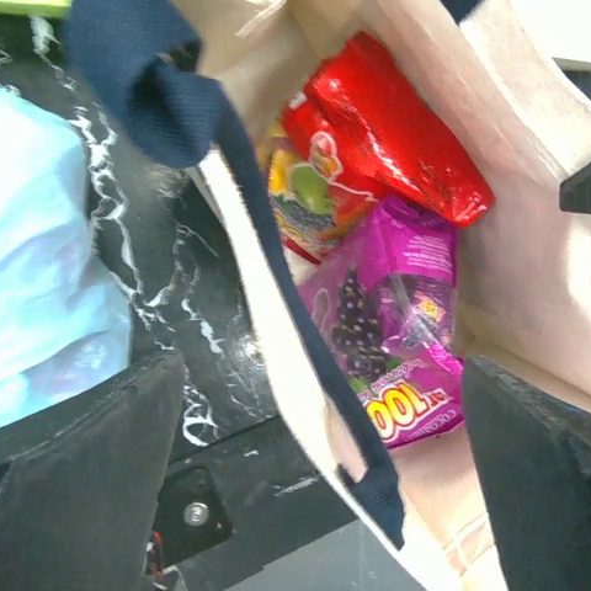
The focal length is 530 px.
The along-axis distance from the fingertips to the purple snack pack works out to one hundred forty millimetres.
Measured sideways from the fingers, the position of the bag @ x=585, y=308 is one hundred thirty-seven millimetres right.
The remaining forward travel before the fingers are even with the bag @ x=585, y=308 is ninety-two millimetres.
